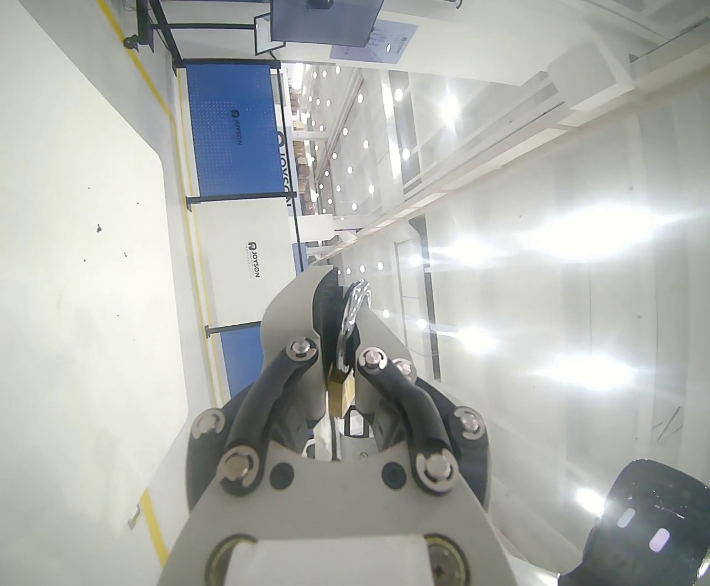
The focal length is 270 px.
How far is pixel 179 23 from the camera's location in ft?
7.299

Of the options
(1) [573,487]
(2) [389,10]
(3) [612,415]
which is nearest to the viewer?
(2) [389,10]

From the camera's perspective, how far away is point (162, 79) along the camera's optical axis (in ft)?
7.811

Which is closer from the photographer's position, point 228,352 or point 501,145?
point 228,352

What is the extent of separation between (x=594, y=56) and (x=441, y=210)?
10.686 feet

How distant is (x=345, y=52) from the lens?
292.7 centimetres

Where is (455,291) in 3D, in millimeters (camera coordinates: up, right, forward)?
(17, 2368, 5652)

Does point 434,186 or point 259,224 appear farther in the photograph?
point 434,186

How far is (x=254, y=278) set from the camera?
3060mm

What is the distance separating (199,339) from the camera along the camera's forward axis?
115.18 inches

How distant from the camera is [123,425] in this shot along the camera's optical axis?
1.165 ft

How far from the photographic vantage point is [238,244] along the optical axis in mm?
3015

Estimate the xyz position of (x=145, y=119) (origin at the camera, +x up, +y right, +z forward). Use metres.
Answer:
(1.364, -1.576, 1.979)

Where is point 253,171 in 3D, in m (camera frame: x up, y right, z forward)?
(1.375, -1.034, 2.990)

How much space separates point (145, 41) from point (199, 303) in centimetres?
230.5

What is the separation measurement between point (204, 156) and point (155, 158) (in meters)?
2.877

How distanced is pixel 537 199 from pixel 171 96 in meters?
5.666

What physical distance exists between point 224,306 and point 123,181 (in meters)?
2.822

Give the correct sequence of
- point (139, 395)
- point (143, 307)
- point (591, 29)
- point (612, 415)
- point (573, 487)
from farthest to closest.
point (573, 487)
point (612, 415)
point (591, 29)
point (143, 307)
point (139, 395)

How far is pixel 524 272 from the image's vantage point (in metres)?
4.598

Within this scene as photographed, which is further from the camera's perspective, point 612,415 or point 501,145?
point 501,145

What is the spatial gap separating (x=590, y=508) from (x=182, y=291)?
23.443ft

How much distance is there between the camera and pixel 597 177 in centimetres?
406.1
